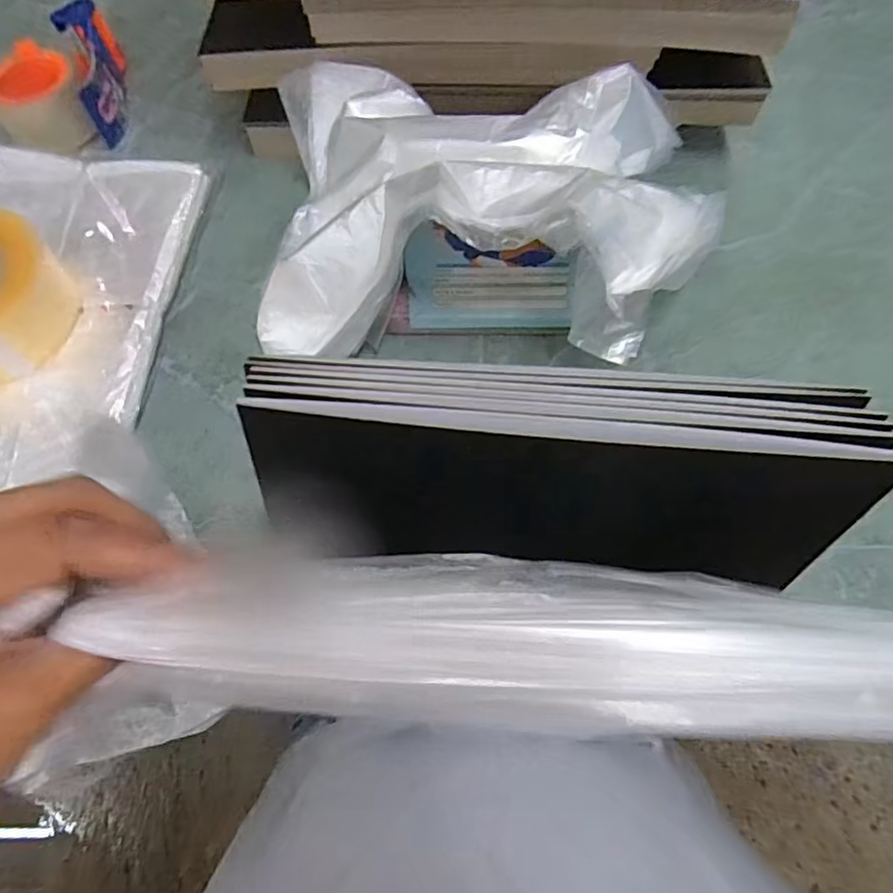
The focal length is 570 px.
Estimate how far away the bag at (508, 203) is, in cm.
43.4
